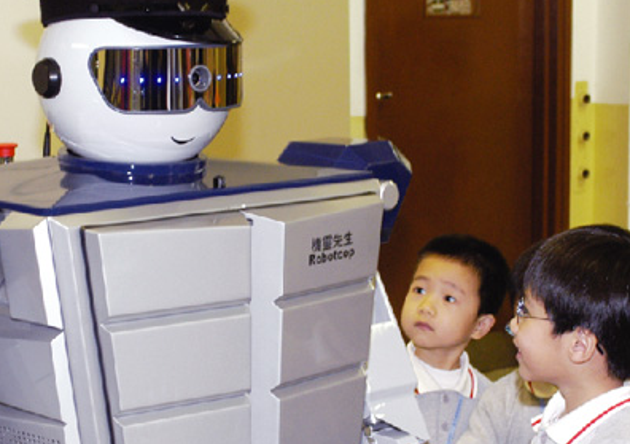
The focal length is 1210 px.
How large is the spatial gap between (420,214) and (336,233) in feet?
9.77

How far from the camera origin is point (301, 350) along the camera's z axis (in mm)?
1514

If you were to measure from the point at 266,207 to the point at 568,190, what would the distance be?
3.51m

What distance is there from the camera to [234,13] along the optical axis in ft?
11.5

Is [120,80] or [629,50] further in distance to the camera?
[629,50]

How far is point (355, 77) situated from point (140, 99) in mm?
2592

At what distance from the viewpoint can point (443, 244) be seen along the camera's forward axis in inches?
85.4

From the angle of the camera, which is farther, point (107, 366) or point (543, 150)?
point (543, 150)

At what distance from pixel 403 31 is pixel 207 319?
9.97 ft

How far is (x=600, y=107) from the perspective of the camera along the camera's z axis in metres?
4.93

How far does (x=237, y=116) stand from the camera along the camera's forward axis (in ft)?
11.7

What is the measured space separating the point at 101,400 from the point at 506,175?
3617mm

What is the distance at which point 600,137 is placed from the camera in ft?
16.2

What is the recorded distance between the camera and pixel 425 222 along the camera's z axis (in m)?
4.52

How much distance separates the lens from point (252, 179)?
1596 mm

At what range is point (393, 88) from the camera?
4326 mm

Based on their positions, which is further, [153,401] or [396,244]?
[396,244]

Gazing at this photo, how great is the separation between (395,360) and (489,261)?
0.44 m

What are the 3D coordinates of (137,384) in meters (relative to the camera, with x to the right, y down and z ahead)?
(-0.20, 0.18, 1.36)

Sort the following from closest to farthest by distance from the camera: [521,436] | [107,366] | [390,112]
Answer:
1. [107,366]
2. [521,436]
3. [390,112]

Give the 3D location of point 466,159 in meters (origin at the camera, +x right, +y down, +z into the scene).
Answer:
(0.58, -0.23, 4.65)

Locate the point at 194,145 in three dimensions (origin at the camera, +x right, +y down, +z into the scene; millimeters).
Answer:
(-160, -102, 1613)

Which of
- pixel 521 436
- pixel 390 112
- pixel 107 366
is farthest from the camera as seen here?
pixel 390 112
